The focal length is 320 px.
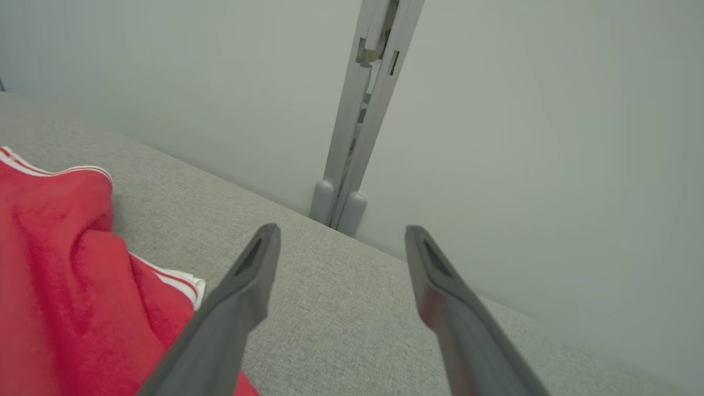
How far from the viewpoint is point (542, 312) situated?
63.5 centimetres

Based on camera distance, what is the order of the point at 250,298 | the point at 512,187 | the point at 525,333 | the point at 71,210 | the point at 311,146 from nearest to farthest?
the point at 250,298
the point at 71,210
the point at 525,333
the point at 512,187
the point at 311,146

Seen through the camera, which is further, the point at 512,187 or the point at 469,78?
the point at 512,187

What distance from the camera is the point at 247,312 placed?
0.076 metres

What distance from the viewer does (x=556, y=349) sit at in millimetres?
316

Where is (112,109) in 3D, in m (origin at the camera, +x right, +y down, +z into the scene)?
(-0.573, -0.214, 0.715)

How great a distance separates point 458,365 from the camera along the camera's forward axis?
69 mm

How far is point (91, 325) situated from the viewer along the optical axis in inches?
6.79

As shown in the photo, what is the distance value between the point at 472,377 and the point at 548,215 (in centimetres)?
56.0

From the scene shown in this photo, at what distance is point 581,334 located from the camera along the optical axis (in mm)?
633

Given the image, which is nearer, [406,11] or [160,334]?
[160,334]

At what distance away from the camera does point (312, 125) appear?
582mm

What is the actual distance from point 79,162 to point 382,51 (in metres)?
0.424

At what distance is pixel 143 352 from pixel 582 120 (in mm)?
559

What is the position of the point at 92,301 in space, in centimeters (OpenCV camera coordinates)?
(-16.0, 6.4, 18.0)

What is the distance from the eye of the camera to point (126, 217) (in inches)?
11.00

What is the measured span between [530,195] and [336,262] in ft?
1.236

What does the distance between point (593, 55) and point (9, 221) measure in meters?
0.622

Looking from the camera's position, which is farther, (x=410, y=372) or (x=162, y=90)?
(x=162, y=90)

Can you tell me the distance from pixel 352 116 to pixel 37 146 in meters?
0.430

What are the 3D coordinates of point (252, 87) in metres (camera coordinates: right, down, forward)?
(-0.185, -0.205, 0.578)

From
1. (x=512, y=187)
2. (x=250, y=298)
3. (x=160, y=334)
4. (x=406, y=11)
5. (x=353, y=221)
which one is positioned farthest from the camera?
(x=353, y=221)

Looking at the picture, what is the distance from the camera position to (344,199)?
25.64 inches
